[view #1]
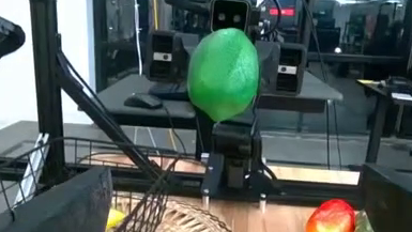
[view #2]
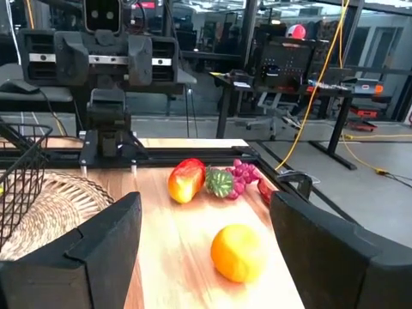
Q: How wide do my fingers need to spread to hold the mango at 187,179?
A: 6.2 cm
